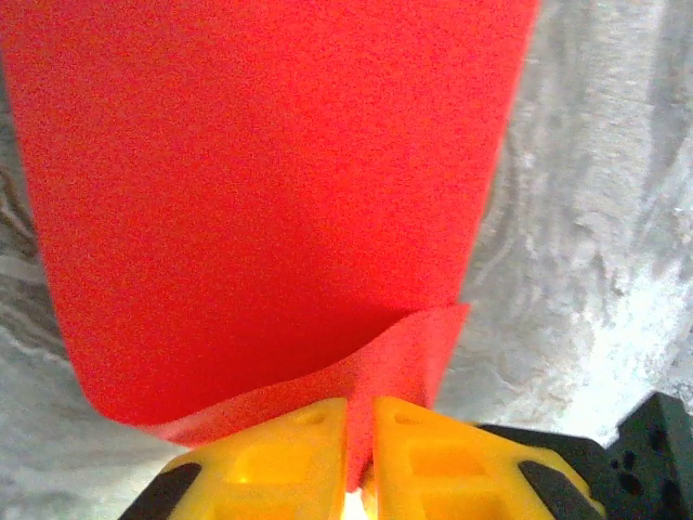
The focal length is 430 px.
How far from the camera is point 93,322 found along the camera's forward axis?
0.064 metres

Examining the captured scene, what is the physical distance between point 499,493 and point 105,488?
70 millimetres

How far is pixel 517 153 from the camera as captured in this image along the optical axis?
0.403 feet

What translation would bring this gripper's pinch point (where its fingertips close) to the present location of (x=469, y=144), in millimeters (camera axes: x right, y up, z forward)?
(27, 63, 8)

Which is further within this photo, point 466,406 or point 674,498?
point 466,406

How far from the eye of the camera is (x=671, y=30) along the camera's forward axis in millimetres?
157

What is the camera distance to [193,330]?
74mm

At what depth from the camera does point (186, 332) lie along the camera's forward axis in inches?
2.90

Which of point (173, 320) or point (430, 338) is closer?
point (173, 320)

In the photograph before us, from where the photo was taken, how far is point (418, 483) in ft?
0.190

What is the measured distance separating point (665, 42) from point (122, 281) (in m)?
0.198

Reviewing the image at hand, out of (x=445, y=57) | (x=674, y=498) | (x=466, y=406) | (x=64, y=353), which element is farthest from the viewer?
(x=466, y=406)

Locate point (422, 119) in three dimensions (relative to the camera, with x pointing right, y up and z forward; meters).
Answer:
(0.015, 0.029, 0.088)

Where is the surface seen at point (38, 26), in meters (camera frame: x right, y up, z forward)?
(-0.036, 0.027, 0.048)

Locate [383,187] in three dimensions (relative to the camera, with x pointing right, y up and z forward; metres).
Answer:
(0.007, 0.015, 0.088)

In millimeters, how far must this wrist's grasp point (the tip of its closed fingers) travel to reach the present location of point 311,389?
12

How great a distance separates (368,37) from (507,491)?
0.240 feet

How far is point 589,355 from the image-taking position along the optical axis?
260mm

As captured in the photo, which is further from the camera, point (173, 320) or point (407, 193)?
point (407, 193)

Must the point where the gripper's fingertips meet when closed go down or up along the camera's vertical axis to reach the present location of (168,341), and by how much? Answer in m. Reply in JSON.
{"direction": "up", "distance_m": 0.021}

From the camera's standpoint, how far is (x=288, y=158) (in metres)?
0.072

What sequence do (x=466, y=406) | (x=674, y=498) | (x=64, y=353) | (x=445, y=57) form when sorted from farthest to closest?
1. (x=466, y=406)
2. (x=674, y=498)
3. (x=445, y=57)
4. (x=64, y=353)

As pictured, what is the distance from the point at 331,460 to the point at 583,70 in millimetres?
132

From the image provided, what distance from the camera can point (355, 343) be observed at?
100mm

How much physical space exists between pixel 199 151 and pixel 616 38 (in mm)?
140

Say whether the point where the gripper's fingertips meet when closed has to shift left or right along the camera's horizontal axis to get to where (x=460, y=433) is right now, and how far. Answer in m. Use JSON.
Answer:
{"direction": "right", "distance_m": 0.017}

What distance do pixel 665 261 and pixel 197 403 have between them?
32.6 cm
